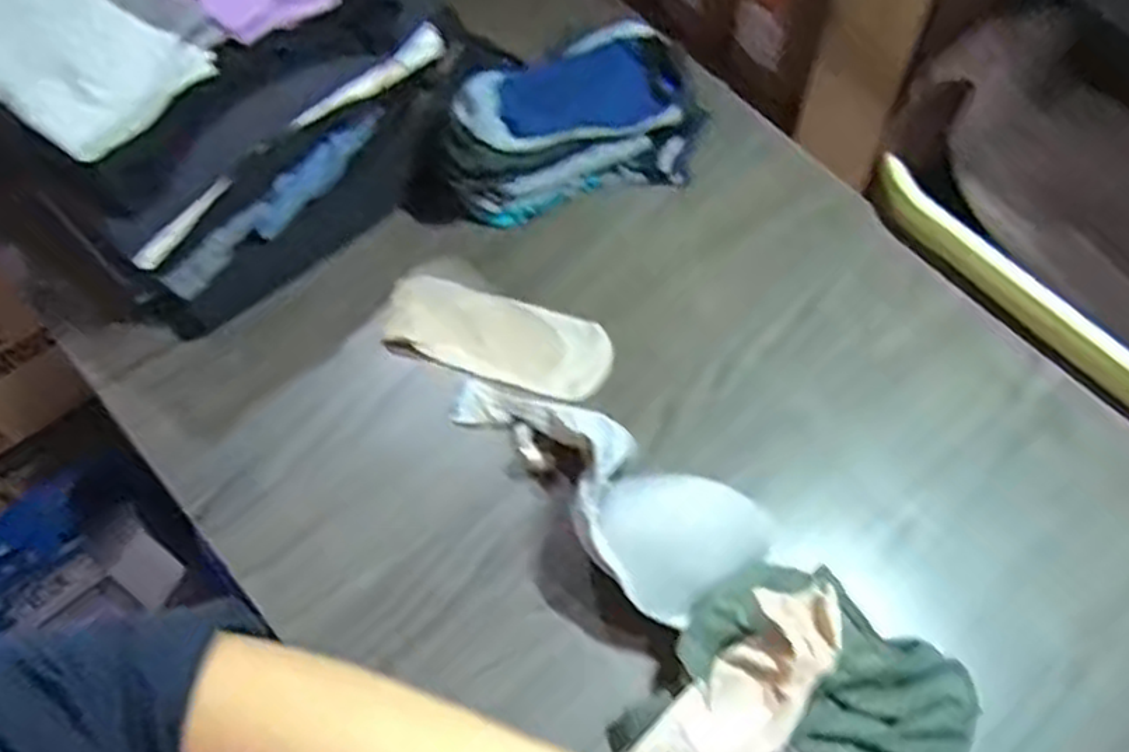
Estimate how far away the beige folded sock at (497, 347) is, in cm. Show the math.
Edges: (386, 306), (611, 373)
Real size ≈ 19.2 cm
Apparent size = sqrt((611 - 386)^2 + (373 - 306)^2) = 235 px
Focal length ≈ 890 px
Depth = focal length * real size / apparent size = 890 * 19.2 / 235 = 72.7 cm
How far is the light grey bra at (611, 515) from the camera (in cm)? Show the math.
Edges: (462, 384), (689, 621)
Real size ≈ 23.6 cm
Apparent size = sqrt((689 - 462)^2 + (621 - 384)^2) = 328 px
Depth = focal length * real size / apparent size = 890 * 23.6 / 328 = 64.0 cm
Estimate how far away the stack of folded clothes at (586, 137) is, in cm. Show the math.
Edges: (439, 167), (697, 99)
Real size ≈ 22.4 cm
Apparent size = sqrt((697 - 439)^2 + (167 - 99)^2) = 267 px
Depth = focal length * real size / apparent size = 890 * 22.4 / 267 = 74.7 cm
